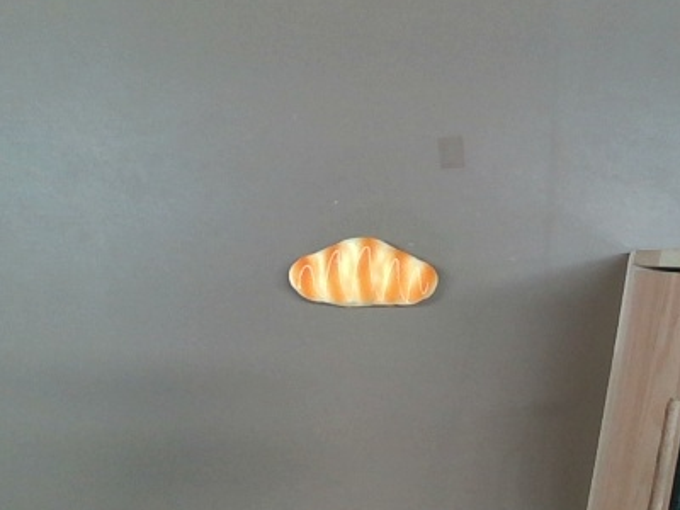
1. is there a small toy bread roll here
Yes.
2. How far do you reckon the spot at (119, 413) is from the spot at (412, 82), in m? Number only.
0.426
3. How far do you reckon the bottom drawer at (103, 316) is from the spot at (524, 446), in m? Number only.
Not in frame.
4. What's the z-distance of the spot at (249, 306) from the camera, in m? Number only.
0.640
